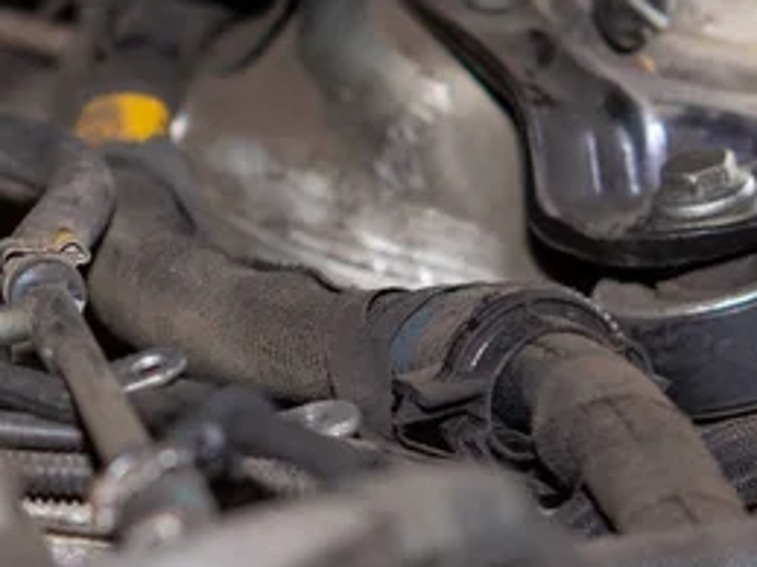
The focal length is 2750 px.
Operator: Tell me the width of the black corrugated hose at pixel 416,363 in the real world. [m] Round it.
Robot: Around 0.03 metres, I'd say.
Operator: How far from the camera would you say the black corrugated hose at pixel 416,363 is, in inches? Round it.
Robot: Somewhere near 22 inches.
